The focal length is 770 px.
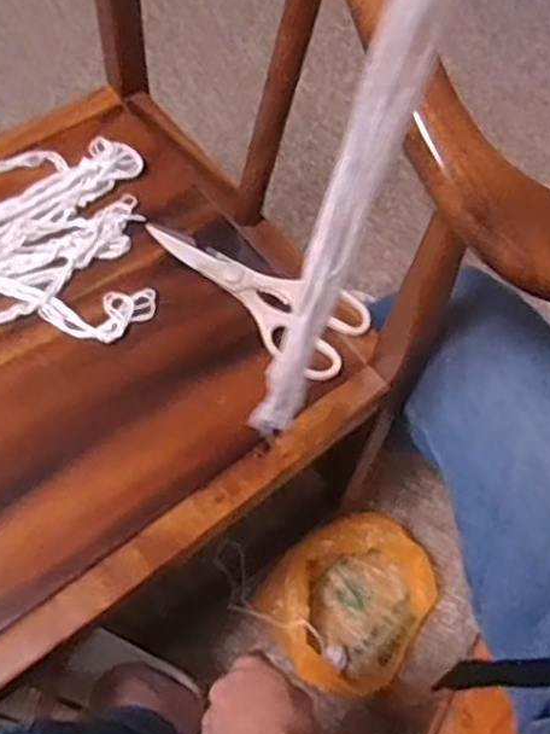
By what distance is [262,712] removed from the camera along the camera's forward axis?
0.48m

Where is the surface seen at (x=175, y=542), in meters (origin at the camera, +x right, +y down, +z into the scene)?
(-0.071, 0.125, 0.562)

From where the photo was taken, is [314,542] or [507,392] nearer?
[507,392]

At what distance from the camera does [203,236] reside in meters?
0.69

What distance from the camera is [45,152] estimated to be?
2.312 ft

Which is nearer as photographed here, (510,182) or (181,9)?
(510,182)

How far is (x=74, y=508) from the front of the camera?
22.58 inches

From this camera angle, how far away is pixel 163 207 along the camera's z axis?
70.2 centimetres

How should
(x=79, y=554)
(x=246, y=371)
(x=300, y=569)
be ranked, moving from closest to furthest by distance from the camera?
(x=79, y=554), (x=246, y=371), (x=300, y=569)

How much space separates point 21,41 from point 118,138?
0.84 meters

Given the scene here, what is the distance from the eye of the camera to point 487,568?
0.56 m

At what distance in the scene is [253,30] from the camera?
143.3cm

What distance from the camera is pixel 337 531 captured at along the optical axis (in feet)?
3.07

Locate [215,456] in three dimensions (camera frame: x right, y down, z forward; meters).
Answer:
(-0.045, 0.068, 0.592)

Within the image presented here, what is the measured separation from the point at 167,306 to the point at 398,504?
20.78 inches

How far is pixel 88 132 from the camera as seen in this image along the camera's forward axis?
2.370ft

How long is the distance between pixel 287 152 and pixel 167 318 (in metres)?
0.76

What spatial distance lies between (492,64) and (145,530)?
1.19m

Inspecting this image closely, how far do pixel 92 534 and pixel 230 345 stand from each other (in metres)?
0.18

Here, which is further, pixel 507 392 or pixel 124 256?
pixel 124 256

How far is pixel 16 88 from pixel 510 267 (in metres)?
1.18

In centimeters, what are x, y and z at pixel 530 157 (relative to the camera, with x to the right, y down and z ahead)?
(45.2, -37.1, 133.7)

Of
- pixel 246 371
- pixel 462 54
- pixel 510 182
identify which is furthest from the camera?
pixel 462 54
